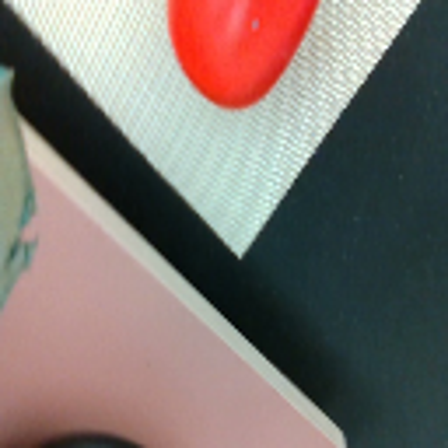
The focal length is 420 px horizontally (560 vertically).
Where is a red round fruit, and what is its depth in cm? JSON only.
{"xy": [239, 43], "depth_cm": 13.5}
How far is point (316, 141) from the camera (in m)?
0.183
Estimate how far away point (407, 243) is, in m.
0.197
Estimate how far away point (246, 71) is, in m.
0.139
